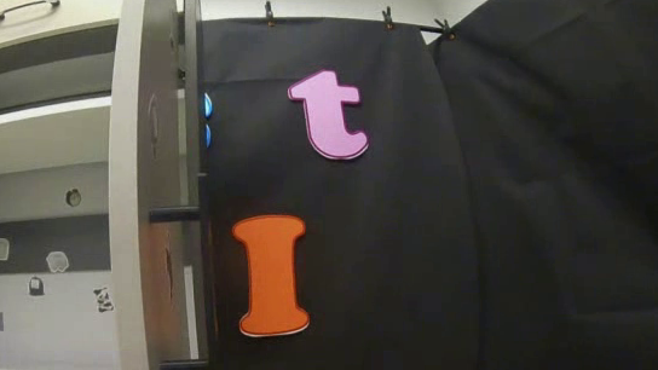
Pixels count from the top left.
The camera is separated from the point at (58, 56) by 518 mm.
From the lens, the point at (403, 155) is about 1033 mm away.
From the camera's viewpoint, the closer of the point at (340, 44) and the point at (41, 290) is the point at (41, 290).
